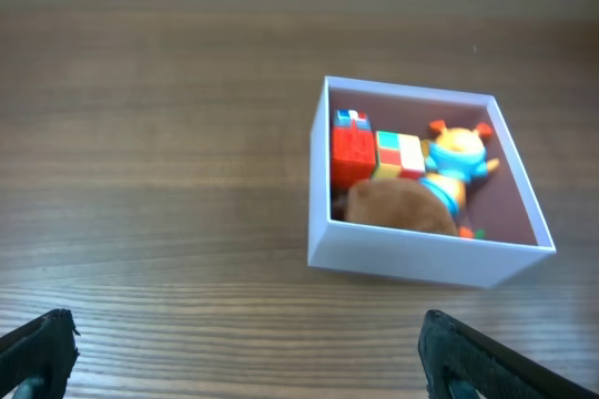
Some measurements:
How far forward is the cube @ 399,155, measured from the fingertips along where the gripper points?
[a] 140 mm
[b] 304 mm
b
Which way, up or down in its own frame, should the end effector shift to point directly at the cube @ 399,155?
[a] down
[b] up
a
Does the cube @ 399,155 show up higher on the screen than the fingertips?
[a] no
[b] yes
b
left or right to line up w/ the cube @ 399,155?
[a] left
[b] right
b
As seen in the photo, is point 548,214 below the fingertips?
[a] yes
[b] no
b
